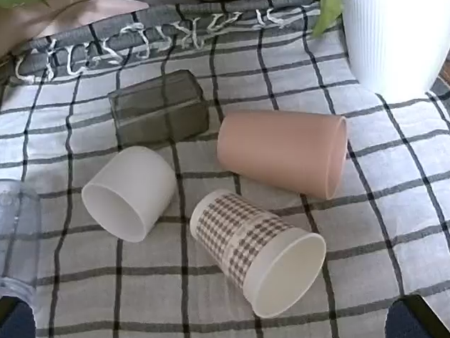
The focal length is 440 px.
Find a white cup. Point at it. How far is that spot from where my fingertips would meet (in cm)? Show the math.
Where the fingertips would meet: pixel (213, 295), depth ~ 12.9 cm
White cup: pixel (130, 192), depth ~ 35.2 cm
Forward = object depth - fingertip depth = 35.2 - 12.9 = 22.3 cm
Right of the fingertips ~ -6.5 cm
Down from the fingertips ~ -2.1 cm
Distance = sqrt(forward**2 + right**2 + down**2) = sqrt(22.3**2 + (-6.5)**2 + (-2.1)**2) = 23.3 cm
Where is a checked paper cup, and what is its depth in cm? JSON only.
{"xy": [257, 252], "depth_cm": 29.5}
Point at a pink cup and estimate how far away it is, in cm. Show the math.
Position in the image: (284, 145)
Opposite edges: (217, 145), (346, 159)
Size in pixels = sqrt((346 - 217)**2 + (159 - 145)**2) = 130 px
Actual size ~ 11.4 cm
Depth = focal length * actual size / size in pixels = 440 * 11.4 / 130 = 38.6 cm
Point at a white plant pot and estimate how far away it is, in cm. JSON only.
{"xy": [404, 34], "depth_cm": 38.7}
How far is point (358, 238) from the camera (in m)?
0.360
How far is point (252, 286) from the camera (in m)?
0.291
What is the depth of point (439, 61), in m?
0.422
